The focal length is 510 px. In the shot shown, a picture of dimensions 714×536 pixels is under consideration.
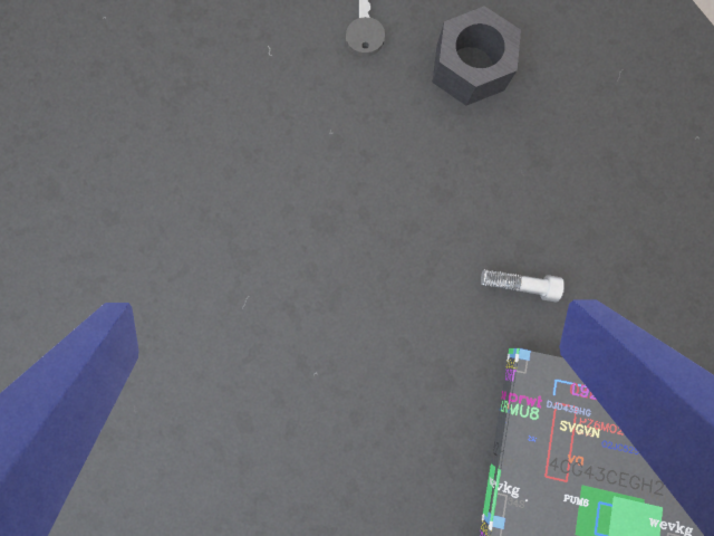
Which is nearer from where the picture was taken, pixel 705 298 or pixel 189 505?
pixel 189 505

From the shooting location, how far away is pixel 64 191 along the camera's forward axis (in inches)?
10.45

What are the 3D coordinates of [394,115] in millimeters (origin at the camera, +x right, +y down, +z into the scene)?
(20, -82, 278)

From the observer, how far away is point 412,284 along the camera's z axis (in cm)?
26.4

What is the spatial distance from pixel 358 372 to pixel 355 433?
0.029 m

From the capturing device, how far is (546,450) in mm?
241

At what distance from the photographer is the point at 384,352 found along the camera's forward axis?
258mm

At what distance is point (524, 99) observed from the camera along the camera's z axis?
0.923 ft

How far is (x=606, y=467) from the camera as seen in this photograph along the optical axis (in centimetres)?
24.1

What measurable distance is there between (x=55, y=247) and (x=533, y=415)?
253 mm

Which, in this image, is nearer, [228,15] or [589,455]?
[589,455]

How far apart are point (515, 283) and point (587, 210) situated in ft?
0.188

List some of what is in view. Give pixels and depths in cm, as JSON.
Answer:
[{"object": "key", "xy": [365, 32], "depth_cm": 28.1}, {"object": "nut", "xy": [485, 39], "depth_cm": 27.6}, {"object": "bolt", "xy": [526, 284], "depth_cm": 25.5}]

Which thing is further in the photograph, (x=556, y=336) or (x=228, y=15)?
(x=228, y=15)

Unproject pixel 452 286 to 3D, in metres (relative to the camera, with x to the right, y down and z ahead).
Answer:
(0.048, 0.009, 0.264)

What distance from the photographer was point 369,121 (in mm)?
277

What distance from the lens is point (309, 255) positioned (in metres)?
0.264

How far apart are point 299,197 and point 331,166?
0.078 feet
